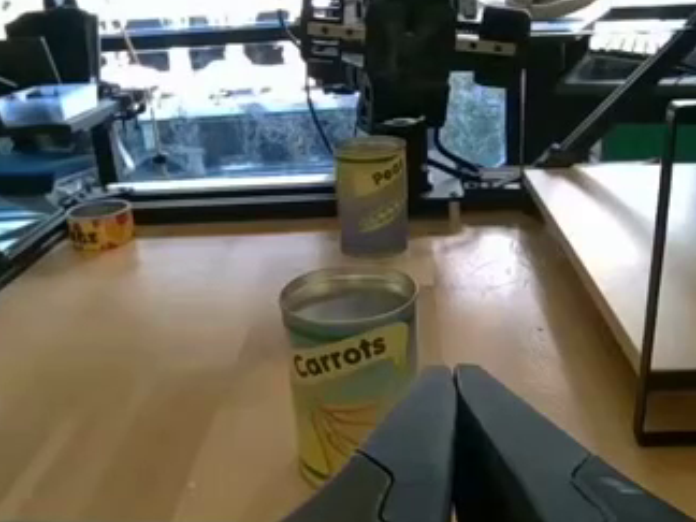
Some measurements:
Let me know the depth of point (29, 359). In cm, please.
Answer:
50.5 cm
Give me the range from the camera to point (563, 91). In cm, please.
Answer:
115.9 cm
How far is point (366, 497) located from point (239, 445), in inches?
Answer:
13.6 in
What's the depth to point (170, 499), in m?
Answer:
0.356 m
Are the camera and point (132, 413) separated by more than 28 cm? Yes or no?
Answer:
Yes
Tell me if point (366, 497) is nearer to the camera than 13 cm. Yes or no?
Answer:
Yes
